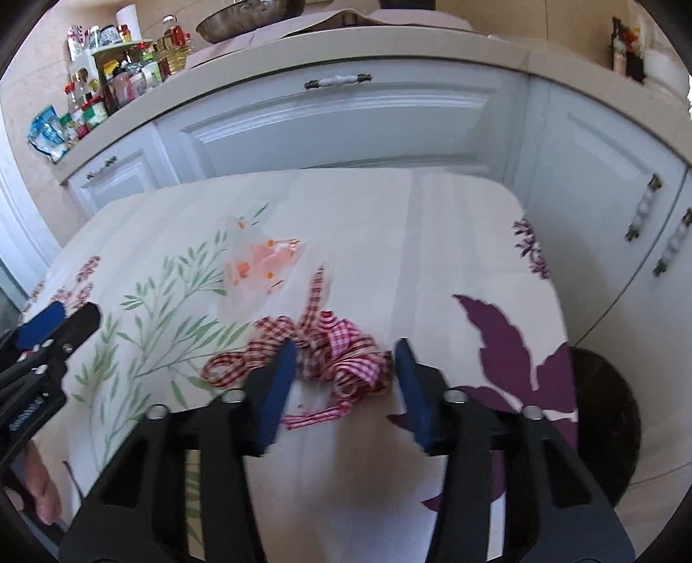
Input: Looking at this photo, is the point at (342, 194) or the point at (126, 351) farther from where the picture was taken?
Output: point at (342, 194)
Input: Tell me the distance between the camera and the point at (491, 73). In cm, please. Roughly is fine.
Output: 36
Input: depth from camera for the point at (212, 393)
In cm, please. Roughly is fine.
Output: 13
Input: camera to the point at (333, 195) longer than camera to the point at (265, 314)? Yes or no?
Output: yes
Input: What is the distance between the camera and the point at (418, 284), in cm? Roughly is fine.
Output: 16
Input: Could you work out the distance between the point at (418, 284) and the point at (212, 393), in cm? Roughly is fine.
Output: 14
